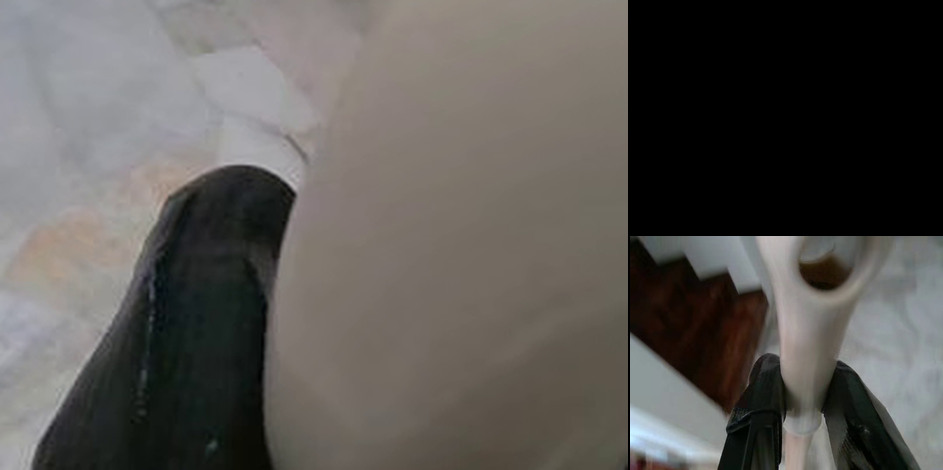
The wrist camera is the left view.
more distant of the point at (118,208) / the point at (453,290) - the point at (118,208)
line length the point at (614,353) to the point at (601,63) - 0.9 in
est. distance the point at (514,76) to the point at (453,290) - 0.7 in
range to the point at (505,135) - 2.8 in
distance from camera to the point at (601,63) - 2.7 in
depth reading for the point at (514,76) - 2.7 in
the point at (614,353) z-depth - 3.0 in
